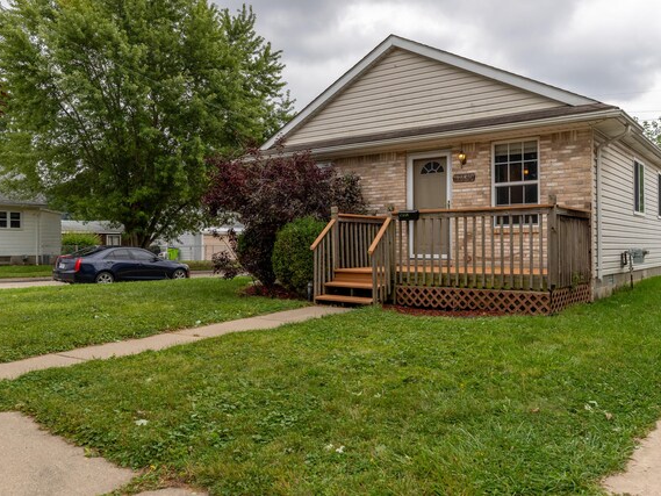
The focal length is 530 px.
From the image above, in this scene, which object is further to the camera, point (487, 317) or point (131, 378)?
point (487, 317)

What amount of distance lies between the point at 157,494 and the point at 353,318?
4.84 m

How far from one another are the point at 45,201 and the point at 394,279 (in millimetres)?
25678

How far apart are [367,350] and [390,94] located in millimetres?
8196

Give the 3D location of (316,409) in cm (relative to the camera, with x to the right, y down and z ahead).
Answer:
(-9, 111, 365)

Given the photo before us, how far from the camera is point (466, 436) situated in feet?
10.1

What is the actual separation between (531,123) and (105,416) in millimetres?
8001

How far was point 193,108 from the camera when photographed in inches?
845

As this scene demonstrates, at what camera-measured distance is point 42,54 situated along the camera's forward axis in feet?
67.3

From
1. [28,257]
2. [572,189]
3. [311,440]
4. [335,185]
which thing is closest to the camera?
[311,440]

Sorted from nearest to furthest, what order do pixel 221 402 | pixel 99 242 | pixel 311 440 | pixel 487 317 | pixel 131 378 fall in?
pixel 311 440
pixel 221 402
pixel 131 378
pixel 487 317
pixel 99 242

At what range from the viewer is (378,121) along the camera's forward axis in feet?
39.9

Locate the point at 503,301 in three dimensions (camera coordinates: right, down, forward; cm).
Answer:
(262, 81, 796)

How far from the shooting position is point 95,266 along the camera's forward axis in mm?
16218

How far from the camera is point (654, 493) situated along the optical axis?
8.17 ft

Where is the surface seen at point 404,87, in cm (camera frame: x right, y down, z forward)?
(167, -360, 1186)

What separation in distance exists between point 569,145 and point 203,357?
7212 millimetres

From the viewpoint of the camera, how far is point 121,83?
20542 millimetres

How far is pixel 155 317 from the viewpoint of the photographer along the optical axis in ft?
25.6

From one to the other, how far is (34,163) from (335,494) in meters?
23.7

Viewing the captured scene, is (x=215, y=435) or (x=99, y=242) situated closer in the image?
(x=215, y=435)

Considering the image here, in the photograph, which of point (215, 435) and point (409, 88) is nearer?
point (215, 435)

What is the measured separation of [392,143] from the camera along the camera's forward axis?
10.6 metres
